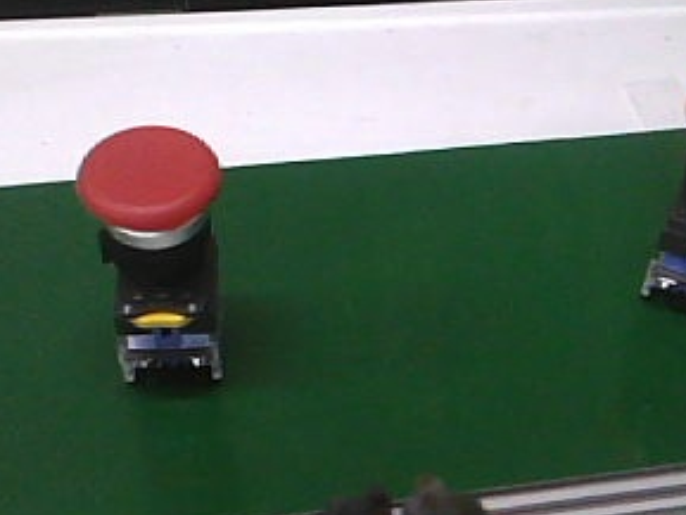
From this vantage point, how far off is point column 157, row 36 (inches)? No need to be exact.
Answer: Roughly 23 in.
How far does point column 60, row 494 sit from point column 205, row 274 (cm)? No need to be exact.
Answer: Roughly 7 cm.
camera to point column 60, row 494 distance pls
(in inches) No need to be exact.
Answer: Roughly 13 in.
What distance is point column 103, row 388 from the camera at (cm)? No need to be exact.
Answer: Roughly 35 cm.
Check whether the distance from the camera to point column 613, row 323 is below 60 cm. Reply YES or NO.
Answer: YES.
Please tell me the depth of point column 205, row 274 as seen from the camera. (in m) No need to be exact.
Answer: Roughly 0.33 m.
